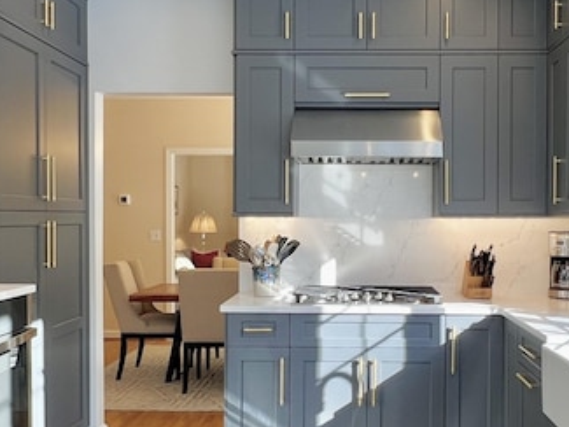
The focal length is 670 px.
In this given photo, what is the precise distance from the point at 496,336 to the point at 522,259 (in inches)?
29.8

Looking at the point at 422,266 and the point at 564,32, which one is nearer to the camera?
the point at 564,32

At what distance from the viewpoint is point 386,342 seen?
3.27 metres

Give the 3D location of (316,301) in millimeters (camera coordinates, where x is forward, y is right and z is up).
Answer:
(3413, 164, -454)

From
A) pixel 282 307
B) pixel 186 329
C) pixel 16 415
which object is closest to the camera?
pixel 16 415

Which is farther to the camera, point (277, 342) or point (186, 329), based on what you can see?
point (186, 329)

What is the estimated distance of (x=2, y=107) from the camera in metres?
3.07

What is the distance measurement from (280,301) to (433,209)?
40.0 inches

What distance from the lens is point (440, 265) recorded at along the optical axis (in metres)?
3.86

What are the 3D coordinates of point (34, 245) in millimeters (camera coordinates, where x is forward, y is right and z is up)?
(3300, -1196, -159)

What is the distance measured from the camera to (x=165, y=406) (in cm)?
479

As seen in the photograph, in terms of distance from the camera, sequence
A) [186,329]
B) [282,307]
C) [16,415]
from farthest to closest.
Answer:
1. [186,329]
2. [282,307]
3. [16,415]

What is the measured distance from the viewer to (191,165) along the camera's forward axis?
8.14 meters

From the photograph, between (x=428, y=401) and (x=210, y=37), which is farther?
(x=210, y=37)

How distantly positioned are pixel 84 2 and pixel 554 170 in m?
2.80

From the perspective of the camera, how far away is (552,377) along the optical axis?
2157mm

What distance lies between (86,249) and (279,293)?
116 centimetres

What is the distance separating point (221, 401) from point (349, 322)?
2029 mm

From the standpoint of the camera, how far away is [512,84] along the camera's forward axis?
11.7 feet

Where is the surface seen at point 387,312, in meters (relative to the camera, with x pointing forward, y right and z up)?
(3.26, 0.51, -0.49)

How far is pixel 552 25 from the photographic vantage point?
3471mm

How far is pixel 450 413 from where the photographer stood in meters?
3.25

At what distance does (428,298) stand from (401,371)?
41 cm
